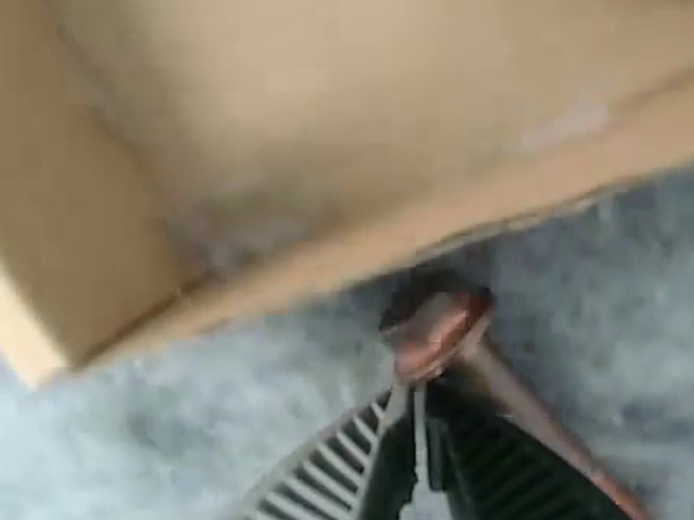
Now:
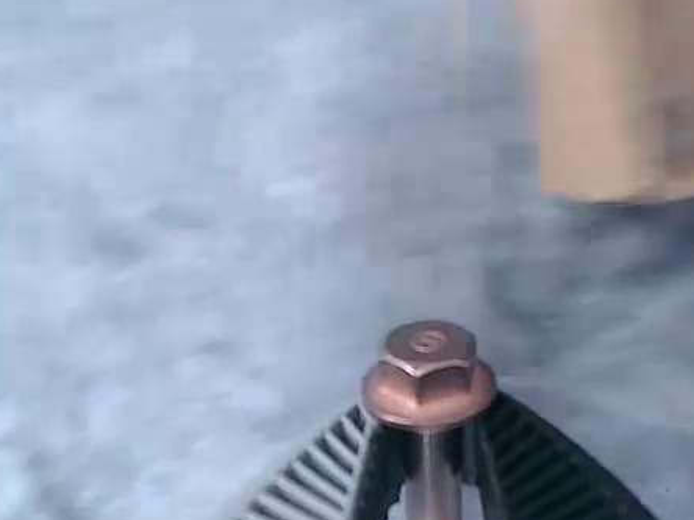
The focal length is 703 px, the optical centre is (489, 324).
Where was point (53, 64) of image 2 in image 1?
out of view
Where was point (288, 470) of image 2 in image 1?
on the gripper
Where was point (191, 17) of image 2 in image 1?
out of view
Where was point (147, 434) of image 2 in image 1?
out of view
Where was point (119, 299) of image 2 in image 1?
out of view
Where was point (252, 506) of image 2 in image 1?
on the gripper
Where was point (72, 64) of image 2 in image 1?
out of view
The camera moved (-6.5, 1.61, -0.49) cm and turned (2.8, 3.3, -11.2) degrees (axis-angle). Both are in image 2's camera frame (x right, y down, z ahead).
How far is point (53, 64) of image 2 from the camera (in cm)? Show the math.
Same point in image 1: out of view, so can't triangulate
Depth by eye: about 11.2 cm
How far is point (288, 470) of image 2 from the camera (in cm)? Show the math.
Same point in image 1: it moves with the camera, so can't triangulate
Depth by eye: about 10.1 cm
